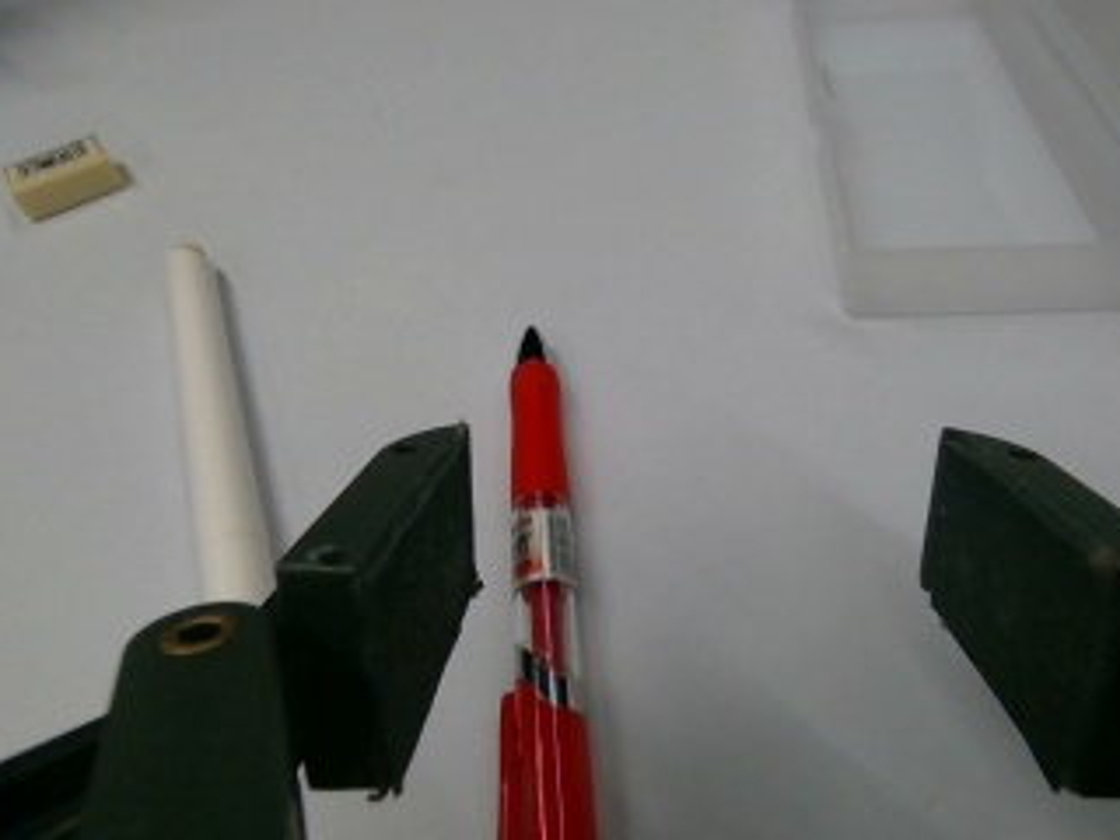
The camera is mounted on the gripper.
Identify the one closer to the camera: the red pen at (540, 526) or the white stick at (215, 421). Should be the red pen.
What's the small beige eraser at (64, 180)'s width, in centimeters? Best guess: 2.3 cm.
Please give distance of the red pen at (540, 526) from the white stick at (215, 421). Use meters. That's roughly 0.086 m.
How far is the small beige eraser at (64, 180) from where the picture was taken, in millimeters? The small beige eraser at (64, 180) sits about 260 mm away.
